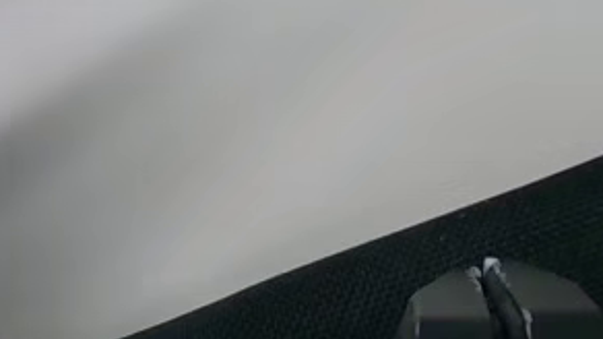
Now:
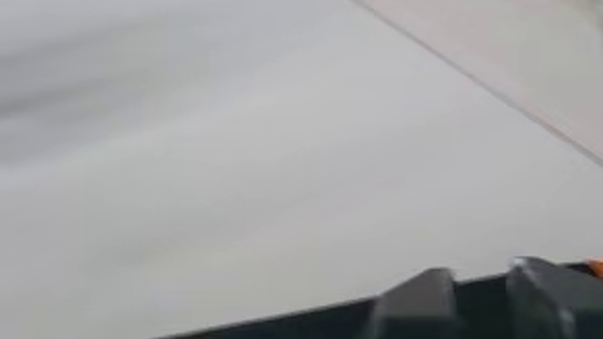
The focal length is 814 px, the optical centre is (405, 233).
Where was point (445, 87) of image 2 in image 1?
out of view
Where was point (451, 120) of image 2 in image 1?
out of view
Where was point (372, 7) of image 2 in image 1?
out of view
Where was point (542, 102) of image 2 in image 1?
out of view
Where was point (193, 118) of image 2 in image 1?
out of view
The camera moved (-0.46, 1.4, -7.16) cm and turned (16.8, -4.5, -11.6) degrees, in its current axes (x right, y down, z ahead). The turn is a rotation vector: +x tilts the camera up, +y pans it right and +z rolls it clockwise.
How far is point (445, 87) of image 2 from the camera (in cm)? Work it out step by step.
In image 1: out of view, so can't triangulate
Depth ~ 28.9 cm
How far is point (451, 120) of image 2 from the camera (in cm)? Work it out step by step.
In image 1: out of view, so can't triangulate
Depth ~ 26.9 cm
